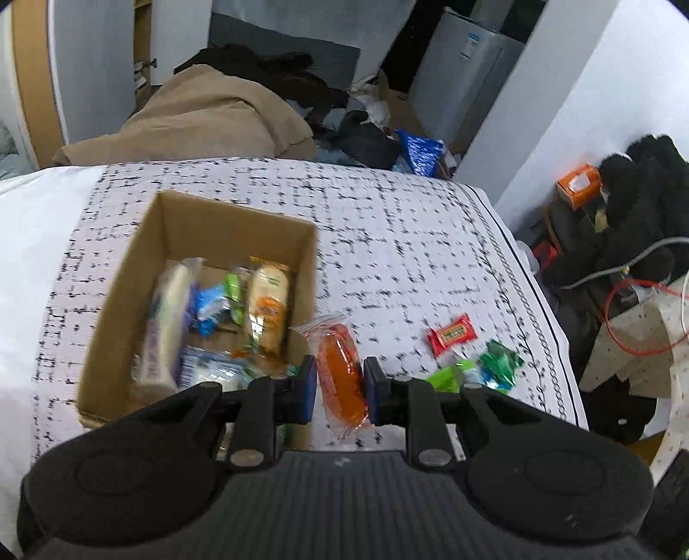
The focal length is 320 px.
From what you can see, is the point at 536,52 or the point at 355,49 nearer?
the point at 536,52

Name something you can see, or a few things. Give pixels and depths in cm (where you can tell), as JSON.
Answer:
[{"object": "open cardboard box", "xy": [233, 220], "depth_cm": 27.6}, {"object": "orange box", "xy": [577, 185], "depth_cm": 72.7}, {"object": "blue foil bag", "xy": [420, 151], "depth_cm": 107.9}, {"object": "clear wrapper", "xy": [340, 375]}]

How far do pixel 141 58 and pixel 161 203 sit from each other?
5.547 ft

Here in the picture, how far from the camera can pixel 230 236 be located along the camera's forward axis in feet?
0.957

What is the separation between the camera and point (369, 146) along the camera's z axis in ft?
4.202

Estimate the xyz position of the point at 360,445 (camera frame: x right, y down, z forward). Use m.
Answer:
(0.019, 0.148, 0.270)

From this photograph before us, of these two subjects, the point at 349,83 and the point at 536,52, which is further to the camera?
the point at 349,83

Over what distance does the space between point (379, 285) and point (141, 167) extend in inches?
15.54

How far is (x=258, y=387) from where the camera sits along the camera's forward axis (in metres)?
0.090

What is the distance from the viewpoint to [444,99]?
3.872ft

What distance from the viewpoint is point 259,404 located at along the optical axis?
81mm

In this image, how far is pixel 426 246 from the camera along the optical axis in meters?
0.439

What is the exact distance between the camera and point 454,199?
0.515m

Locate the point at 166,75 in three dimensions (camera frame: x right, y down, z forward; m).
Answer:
(-0.961, -1.162, 1.281)

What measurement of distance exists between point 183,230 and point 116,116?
1.222m

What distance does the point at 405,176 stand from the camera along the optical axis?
0.516m

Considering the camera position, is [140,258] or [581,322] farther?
[581,322]

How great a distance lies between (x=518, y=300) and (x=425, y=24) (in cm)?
180.7
